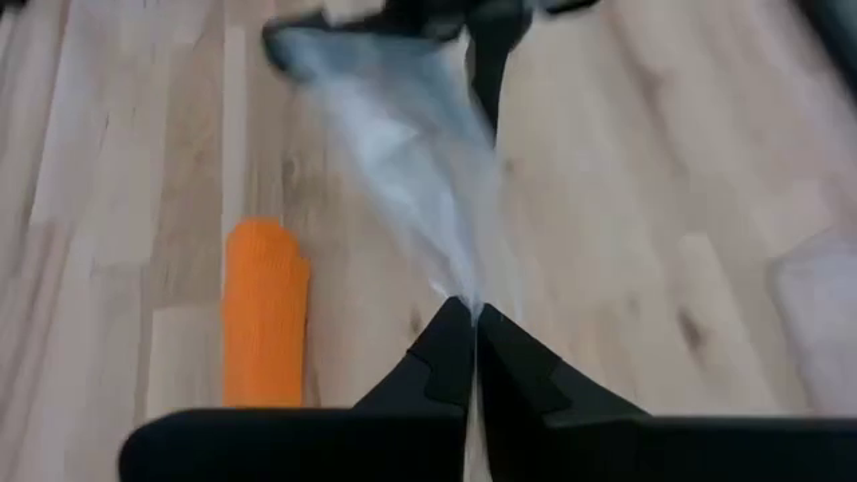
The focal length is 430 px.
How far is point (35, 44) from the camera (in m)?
0.354
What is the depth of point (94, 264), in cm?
29.1
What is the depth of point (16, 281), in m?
0.284
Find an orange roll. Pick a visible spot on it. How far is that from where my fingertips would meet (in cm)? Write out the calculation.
Where the fingertips would meet: at (472, 316), depth ≈ 10.9 cm
Orange roll: at (265, 288), depth ≈ 24.8 cm
Ahead = object depth − fingertip depth = 24.8 − 10.9 = 13.9 cm
Right of the fingertips ≈ -10.5 cm
Down from the fingertips ≈ 0.8 cm
Straight-line distance = √(ahead² + right² + down²) = √(13.9² + (-10.5)² + 0.8²) = 17.4 cm
